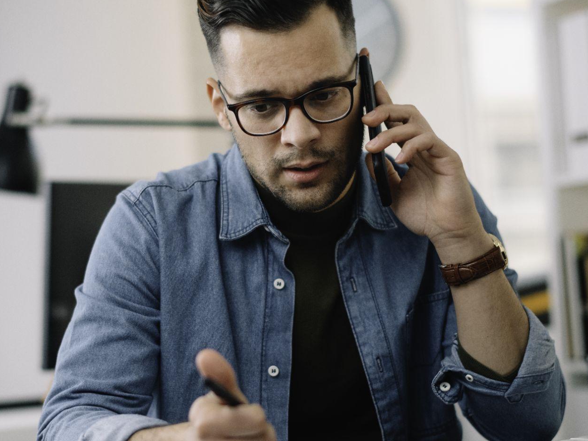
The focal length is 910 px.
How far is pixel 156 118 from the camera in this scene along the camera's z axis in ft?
12.1

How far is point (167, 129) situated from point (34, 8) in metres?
0.71

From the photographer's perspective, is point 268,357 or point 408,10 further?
point 408,10

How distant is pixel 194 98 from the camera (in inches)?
146

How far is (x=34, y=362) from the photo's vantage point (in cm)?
357

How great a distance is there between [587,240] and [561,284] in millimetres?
129

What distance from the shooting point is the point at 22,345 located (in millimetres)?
3571

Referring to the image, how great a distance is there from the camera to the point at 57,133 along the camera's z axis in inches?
142

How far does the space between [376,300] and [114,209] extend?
40 centimetres

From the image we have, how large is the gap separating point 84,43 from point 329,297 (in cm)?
261

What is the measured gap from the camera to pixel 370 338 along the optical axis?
1302 millimetres

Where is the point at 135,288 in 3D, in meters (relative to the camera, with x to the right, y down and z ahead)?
(-0.21, 0.09, 1.21)

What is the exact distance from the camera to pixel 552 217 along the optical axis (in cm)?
239

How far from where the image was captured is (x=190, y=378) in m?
1.24

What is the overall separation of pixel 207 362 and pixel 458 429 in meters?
0.71

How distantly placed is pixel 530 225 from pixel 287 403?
11.2ft

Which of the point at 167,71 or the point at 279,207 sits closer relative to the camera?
the point at 279,207

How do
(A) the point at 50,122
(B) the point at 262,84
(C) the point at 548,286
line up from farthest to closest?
(C) the point at 548,286
(A) the point at 50,122
(B) the point at 262,84

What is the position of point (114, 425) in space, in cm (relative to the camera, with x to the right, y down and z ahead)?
(-19, 21, 94)

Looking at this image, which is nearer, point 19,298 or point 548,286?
point 548,286

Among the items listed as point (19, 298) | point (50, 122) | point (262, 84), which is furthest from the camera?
point (19, 298)

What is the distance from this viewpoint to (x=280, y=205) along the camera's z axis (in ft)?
4.46

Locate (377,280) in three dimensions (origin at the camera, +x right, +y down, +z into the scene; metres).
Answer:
(0.12, 0.09, 1.34)
